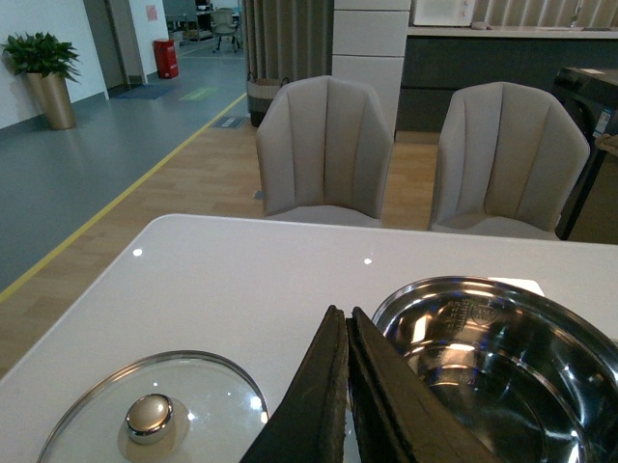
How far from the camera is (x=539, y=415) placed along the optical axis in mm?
392

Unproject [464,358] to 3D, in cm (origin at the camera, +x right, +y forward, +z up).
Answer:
(18.0, 44.0, -13.8)

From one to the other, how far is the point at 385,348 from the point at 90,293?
68.4 centimetres

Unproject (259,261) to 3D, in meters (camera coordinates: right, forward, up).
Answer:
(-0.091, 0.719, -0.044)

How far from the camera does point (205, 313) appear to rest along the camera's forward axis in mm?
601

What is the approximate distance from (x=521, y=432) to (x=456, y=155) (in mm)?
1045

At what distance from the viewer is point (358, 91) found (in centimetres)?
125.9

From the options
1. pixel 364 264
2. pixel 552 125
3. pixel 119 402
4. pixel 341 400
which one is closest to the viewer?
pixel 341 400

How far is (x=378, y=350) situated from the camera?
0.266ft

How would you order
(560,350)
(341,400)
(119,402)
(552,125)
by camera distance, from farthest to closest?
(552,125)
(119,402)
(560,350)
(341,400)

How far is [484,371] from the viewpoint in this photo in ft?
1.424

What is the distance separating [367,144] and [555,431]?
1083mm

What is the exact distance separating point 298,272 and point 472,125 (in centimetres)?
89.6

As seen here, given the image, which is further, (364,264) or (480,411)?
(364,264)

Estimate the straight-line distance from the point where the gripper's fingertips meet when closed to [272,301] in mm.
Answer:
536

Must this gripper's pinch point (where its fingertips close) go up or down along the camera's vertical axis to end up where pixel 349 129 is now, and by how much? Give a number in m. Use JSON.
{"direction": "up", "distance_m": 0.396}

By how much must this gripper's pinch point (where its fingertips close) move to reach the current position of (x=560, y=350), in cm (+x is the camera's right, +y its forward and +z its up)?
(24.4, 28.1, -9.1)

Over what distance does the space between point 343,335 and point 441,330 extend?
0.388m

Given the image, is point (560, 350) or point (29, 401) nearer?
point (560, 350)

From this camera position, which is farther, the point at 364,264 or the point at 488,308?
the point at 364,264

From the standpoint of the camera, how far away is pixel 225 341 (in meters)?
0.551

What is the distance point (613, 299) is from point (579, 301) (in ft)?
0.190

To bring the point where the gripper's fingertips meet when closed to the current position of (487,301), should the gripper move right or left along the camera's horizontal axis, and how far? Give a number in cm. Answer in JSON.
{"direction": "right", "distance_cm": 19.1}

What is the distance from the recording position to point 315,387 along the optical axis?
0.230ft

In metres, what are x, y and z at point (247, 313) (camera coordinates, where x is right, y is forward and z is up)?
(-0.095, 0.603, -0.117)

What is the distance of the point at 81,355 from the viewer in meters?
0.530

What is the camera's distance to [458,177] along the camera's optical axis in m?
1.331
